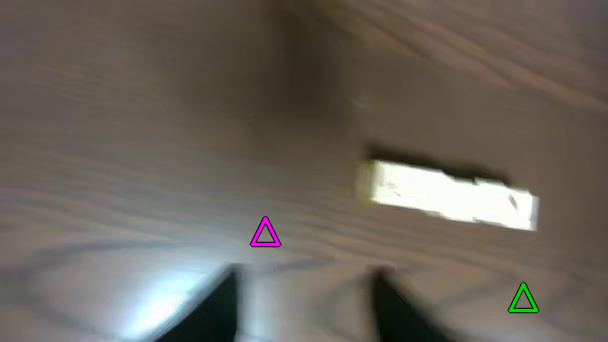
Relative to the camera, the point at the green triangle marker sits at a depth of 30 centimeters.
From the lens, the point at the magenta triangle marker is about 24 centimeters away.
